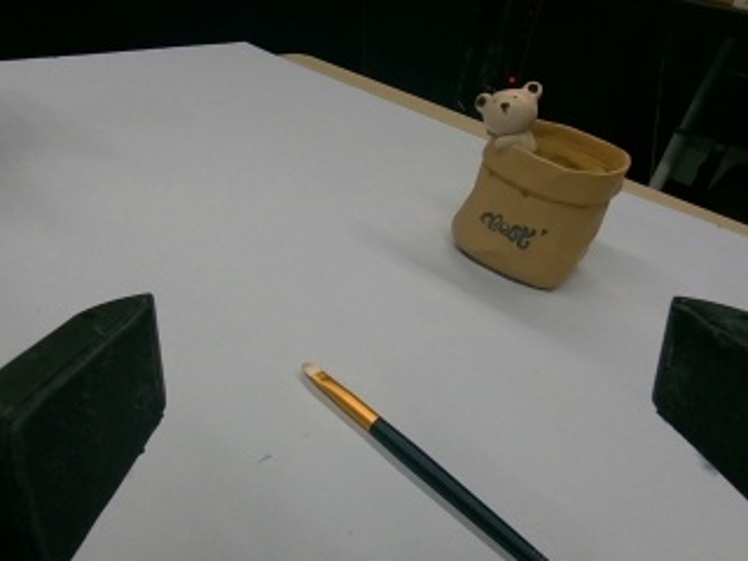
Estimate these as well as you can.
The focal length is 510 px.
The answer for where the gold ferrule is vertically in the image relative to the tan sack-shaped ceramic pot near (527, 218) is down.
In this photo, the way the gold ferrule must go, left or right, to reach the tan sack-shaped ceramic pot near (527, 218) is right.
